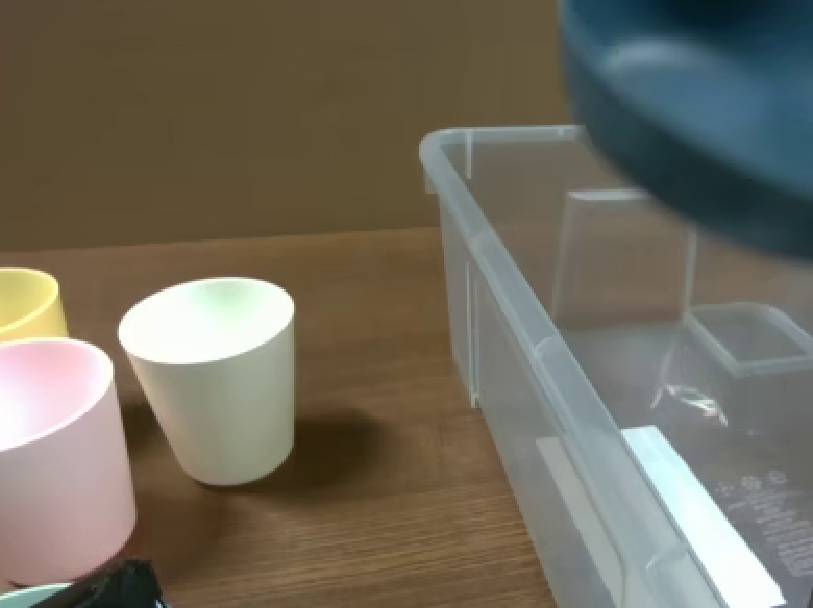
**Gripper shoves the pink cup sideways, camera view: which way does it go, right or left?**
Left.

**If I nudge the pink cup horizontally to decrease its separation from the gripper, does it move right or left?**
Right.

